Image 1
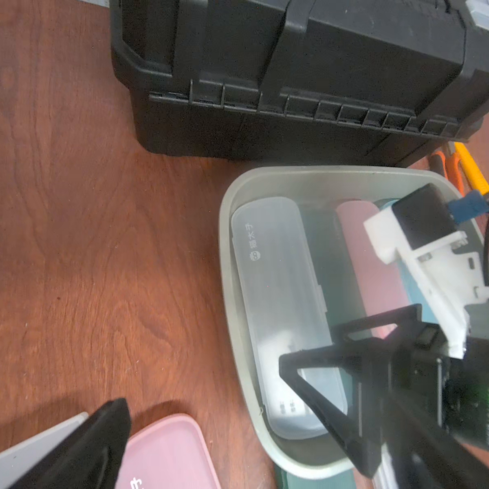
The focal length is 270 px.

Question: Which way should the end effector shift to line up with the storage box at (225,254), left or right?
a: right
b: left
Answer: b

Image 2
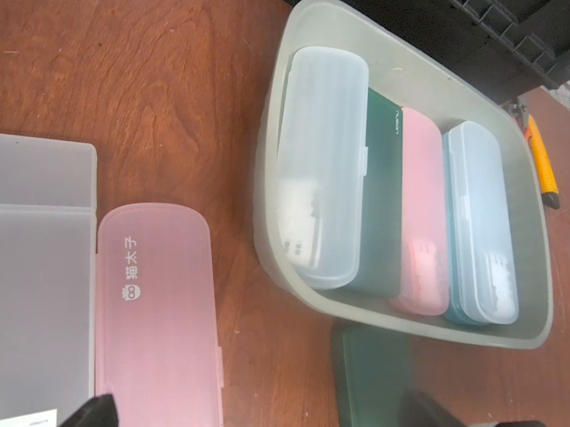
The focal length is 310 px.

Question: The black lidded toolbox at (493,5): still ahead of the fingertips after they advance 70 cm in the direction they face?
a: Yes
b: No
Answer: b

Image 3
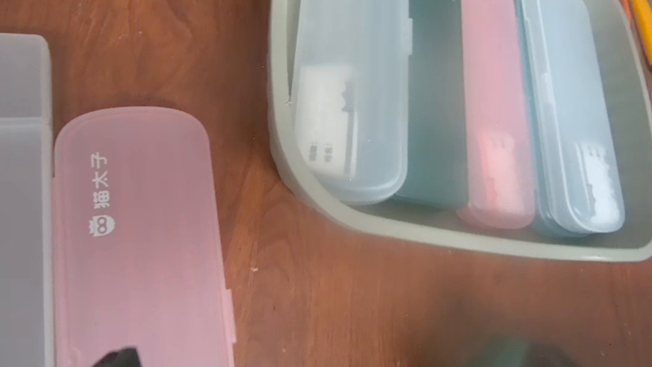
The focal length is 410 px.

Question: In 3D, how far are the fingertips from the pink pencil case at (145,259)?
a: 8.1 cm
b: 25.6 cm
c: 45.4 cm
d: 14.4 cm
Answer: d

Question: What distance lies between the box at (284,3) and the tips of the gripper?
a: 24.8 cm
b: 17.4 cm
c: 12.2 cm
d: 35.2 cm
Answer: b

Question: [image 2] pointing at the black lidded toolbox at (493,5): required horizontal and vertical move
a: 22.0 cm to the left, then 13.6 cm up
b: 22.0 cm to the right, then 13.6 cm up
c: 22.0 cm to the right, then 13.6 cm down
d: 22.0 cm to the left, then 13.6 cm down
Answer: b

